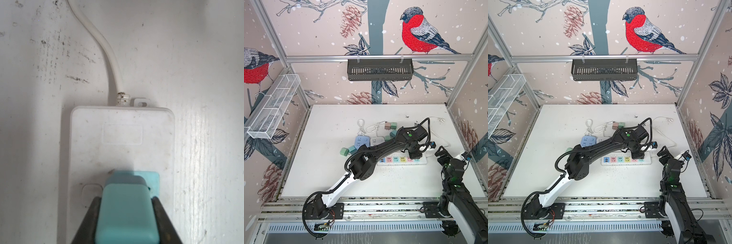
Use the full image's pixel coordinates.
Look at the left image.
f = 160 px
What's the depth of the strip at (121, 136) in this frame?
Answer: 4.7in.
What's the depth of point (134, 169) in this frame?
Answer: 4.7in.
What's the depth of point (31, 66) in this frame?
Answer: 5.8in.
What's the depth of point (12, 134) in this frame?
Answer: 5.9in.
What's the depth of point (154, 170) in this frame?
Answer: 4.7in.
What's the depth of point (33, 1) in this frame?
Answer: 5.7in.
